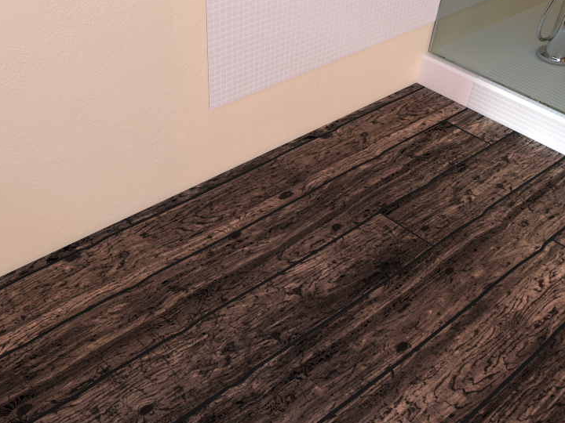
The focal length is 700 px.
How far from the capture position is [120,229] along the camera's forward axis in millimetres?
2018

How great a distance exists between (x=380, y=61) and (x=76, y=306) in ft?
4.54

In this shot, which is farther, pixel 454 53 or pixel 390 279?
pixel 454 53

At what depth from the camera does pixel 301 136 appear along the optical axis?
243 centimetres

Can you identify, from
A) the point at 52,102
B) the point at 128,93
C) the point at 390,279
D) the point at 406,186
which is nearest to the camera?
the point at 52,102

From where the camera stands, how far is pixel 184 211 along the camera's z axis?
2.09m

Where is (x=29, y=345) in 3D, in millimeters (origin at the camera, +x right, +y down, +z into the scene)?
(-608, 324, 1692)

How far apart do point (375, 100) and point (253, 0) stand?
2.85 ft

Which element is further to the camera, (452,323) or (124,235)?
(124,235)

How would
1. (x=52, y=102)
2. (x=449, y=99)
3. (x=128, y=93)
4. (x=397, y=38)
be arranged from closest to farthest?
1. (x=52, y=102)
2. (x=128, y=93)
3. (x=397, y=38)
4. (x=449, y=99)

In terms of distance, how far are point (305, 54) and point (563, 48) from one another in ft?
2.82

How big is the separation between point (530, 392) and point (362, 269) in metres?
0.54

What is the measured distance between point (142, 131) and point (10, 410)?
771 millimetres

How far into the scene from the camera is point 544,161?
7.82ft

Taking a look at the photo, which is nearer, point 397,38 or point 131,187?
point 131,187

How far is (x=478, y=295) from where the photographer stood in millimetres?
1880

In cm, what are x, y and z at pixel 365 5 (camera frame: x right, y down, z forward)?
(27, -67, 225)

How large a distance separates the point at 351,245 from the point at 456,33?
104 cm

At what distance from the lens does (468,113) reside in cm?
261

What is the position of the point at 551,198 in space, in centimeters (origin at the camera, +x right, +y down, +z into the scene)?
(87, -4, 222)

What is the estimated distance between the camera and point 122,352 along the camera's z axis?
1.69 meters

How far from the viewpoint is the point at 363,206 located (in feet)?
7.05

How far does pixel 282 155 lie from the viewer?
2338 mm
